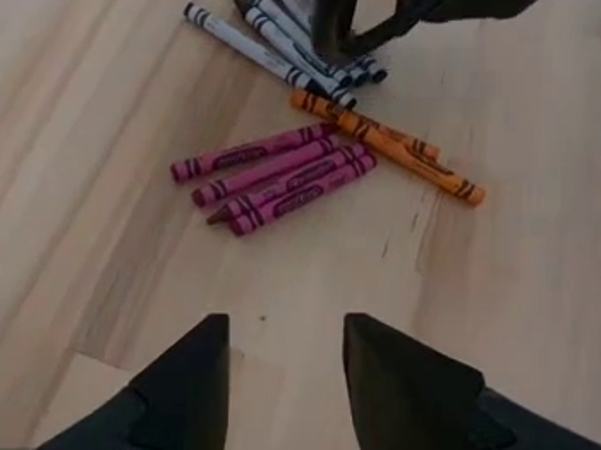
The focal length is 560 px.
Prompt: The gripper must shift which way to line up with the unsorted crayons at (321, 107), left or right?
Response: right

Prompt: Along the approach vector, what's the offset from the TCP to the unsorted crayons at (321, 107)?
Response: I'd say 20.0 centimeters.

